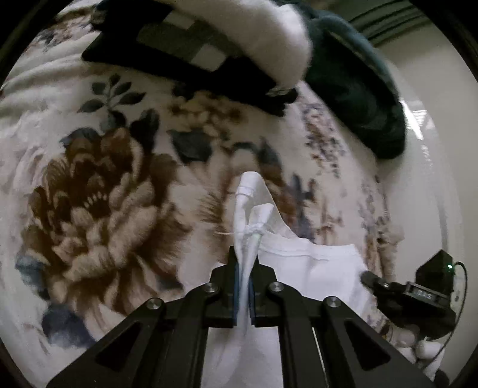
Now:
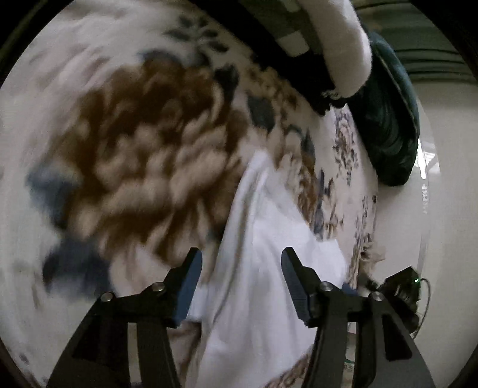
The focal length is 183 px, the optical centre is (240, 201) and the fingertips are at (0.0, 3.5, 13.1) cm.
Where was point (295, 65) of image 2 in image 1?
[222, 78]
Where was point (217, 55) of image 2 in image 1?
[132, 108]
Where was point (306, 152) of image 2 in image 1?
[265, 164]
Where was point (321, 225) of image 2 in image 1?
[310, 234]
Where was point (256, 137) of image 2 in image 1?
[190, 173]
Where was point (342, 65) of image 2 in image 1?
[270, 56]
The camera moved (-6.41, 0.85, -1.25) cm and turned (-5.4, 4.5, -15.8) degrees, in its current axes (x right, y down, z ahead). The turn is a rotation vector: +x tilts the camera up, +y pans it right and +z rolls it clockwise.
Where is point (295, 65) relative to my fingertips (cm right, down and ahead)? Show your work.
Match in image 1: (222, 78)
Lens distortion: too large to triangulate
Estimated depth ≈ 18.4 cm
Right of the camera ≈ 7.2 cm
Down from the camera ≈ -18.0 cm
From the fingertips = (right, down, depth) - fingertips = (7.2, -18.0, 18.4) - (0.0, 3.5, 13.1) = (7.2, -21.5, 5.3) cm
Between the fingers? no
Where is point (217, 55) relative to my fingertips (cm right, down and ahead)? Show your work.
Match in image 1: (132, 108)
Lens distortion: too large to triangulate
Estimated depth ≈ 13.3 cm
Right of the camera ≈ -2.2 cm
Down from the camera ≈ -14.0 cm
From the fingertips = (right, down, depth) - fingertips = (-2.2, -14.0, 13.3) - (0.0, 3.5, 13.1) = (-2.2, -17.5, 0.2) cm
Between the fingers? no
